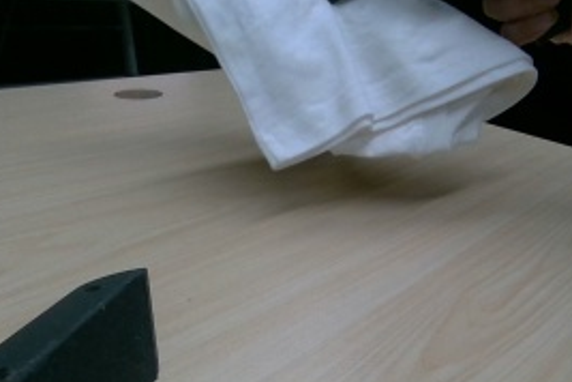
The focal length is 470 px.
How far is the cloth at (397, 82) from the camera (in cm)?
29.1
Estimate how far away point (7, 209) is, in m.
0.265
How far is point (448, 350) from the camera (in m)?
0.190
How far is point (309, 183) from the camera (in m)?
0.326
